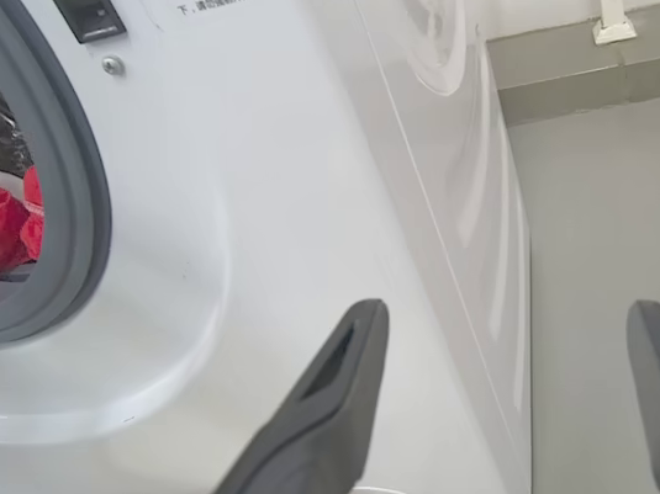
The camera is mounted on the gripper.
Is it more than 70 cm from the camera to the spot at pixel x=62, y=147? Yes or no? no
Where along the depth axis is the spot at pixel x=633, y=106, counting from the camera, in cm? roughly 91.6 cm
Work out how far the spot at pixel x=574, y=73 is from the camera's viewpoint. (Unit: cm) roughly 93.9 cm
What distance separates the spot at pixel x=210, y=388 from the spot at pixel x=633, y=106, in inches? roughly 32.9 in
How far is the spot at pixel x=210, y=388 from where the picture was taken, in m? roughly 0.372 m
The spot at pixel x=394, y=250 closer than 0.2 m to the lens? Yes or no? no
